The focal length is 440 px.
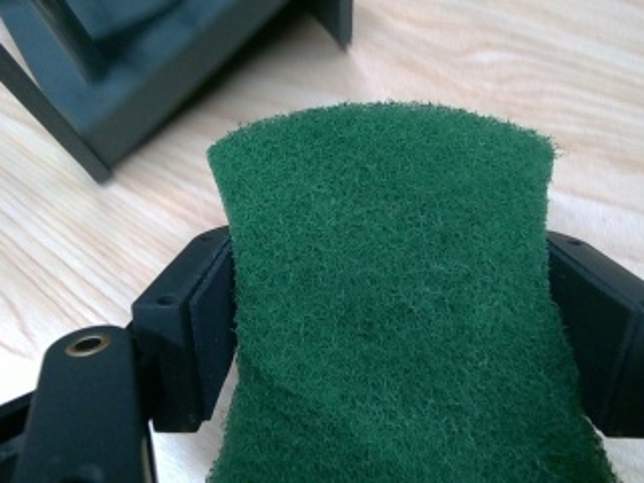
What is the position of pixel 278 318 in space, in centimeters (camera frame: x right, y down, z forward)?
(-0.8, 1.4, 8.1)

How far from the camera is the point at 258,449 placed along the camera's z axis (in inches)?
2.87

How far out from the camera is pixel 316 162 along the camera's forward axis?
0.090 m

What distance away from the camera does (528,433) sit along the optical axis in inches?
2.74

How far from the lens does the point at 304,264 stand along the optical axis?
8.3 cm

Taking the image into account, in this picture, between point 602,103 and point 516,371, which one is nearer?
point 516,371

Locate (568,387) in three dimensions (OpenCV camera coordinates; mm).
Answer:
(43, 26, 74)

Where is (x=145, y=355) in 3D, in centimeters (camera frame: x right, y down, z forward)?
(-2.8, 1.8, 7.0)

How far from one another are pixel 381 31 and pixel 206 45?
66mm

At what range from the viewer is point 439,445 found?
0.069 m

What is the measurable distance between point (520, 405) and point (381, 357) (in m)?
0.025

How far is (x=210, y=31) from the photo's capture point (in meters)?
0.120

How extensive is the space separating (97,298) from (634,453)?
0.133 metres

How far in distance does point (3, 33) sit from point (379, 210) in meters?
0.166

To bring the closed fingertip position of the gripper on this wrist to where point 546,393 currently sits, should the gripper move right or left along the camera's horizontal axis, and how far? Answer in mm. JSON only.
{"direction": "right", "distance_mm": 23}

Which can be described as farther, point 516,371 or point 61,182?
point 61,182

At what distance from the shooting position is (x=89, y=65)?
0.400 feet

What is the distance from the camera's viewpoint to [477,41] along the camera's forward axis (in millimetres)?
151

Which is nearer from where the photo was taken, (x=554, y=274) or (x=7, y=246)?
(x=554, y=274)

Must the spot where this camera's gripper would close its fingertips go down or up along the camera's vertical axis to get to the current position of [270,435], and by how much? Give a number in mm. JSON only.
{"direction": "down", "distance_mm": 24}

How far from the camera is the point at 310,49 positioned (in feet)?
0.504

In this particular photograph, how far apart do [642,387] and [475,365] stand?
2.6 centimetres

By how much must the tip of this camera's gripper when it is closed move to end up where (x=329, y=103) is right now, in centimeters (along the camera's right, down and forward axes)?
(-1.3, -5.4, 3.2)

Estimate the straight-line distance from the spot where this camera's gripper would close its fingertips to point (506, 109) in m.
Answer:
0.073

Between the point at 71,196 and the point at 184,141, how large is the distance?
37 millimetres
